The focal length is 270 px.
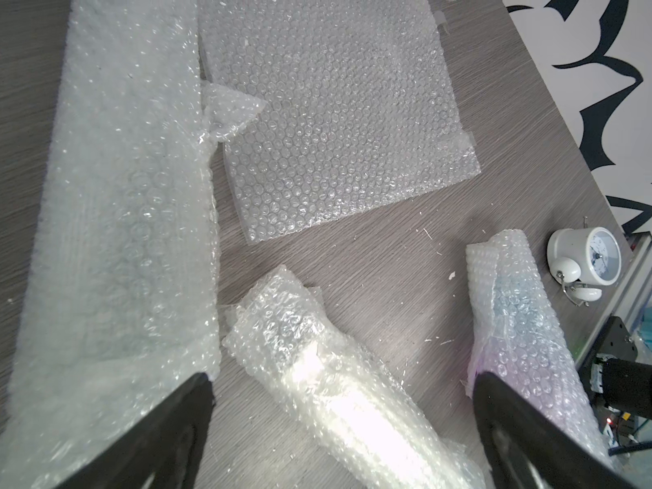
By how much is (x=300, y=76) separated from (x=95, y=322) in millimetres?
270

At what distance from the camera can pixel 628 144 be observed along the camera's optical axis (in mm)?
457

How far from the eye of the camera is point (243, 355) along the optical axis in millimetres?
208

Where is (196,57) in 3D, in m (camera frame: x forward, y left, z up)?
(0.210, 0.098, 0.134)

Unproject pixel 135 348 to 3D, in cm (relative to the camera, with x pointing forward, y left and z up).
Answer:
(14.3, 9.5, -4.9)

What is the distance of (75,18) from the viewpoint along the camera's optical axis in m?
0.178

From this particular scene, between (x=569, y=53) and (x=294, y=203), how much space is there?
0.581 meters

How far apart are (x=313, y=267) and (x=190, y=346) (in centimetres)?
13.2

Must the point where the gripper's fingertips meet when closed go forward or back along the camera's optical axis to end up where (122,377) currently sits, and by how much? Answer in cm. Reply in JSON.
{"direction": "forward", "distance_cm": 4.2}

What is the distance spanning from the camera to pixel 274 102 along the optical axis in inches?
10.94

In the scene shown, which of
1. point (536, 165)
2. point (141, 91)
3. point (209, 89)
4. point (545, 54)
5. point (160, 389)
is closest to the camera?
point (160, 389)

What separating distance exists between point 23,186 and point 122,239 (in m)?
0.133

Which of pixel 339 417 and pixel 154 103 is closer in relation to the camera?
pixel 154 103

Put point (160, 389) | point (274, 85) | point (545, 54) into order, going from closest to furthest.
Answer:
point (160, 389), point (274, 85), point (545, 54)

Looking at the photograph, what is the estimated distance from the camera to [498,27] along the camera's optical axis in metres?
0.434

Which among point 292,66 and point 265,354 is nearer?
point 265,354

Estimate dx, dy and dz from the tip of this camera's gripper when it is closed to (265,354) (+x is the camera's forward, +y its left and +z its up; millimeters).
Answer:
(101, 46, -25)

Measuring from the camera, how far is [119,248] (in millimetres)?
149

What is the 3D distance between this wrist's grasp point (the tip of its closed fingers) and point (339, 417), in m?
0.127

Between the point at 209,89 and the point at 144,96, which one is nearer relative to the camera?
the point at 144,96

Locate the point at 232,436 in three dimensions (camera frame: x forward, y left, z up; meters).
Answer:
(0.232, 0.076, -0.147)

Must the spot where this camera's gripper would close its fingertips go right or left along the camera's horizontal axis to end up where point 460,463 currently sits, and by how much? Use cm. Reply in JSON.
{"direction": "right", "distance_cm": 11.1}

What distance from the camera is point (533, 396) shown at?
0.782 feet

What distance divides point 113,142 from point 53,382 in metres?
0.115

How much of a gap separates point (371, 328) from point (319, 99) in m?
0.236

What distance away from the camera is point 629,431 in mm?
391

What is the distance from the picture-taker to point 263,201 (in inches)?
10.21
